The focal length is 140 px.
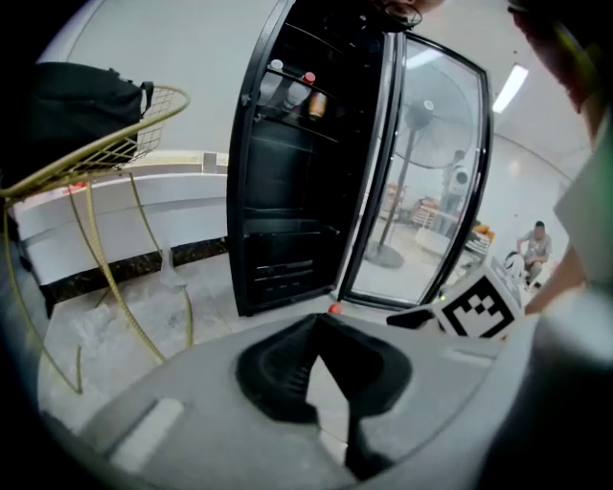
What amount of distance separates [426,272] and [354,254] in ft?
1.05

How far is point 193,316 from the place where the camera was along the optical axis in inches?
14.27

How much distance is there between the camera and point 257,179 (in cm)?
52.5

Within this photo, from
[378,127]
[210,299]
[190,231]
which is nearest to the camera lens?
[378,127]

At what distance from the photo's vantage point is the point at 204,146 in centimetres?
56.9

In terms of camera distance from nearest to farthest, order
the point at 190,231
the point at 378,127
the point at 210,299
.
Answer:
1. the point at 378,127
2. the point at 210,299
3. the point at 190,231

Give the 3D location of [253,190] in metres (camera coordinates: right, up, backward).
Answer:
(-0.229, 0.207, -0.538)

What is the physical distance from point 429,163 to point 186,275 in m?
1.04

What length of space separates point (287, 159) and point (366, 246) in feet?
1.50

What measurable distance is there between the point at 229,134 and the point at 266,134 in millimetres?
380

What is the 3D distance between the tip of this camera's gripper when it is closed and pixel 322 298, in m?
0.49

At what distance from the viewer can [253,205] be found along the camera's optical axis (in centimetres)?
56.2

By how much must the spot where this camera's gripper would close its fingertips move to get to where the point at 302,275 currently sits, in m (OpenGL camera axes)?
(-0.039, -0.069, -0.419)

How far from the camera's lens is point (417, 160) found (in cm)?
36.5

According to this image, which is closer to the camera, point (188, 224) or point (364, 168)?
point (364, 168)

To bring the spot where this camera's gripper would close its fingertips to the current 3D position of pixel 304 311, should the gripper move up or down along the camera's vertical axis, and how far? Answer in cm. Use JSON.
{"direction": "down", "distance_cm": 19.6}

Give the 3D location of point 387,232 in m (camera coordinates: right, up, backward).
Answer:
(0.270, 0.036, -0.470)

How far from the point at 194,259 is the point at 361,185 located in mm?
795

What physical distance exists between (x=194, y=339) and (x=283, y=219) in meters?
0.48

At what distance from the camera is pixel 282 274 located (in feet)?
1.56

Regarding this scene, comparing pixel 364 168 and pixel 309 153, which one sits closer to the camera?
pixel 364 168

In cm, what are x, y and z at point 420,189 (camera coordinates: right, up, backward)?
(36.5, 17.5, -39.8)

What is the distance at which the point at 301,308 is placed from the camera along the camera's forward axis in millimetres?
499

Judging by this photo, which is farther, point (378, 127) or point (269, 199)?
point (269, 199)

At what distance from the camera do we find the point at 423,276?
47.3 cm

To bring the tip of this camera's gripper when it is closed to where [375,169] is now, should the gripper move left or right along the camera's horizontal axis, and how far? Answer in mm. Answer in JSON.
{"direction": "right", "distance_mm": 181}

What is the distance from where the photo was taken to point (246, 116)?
20.4 centimetres
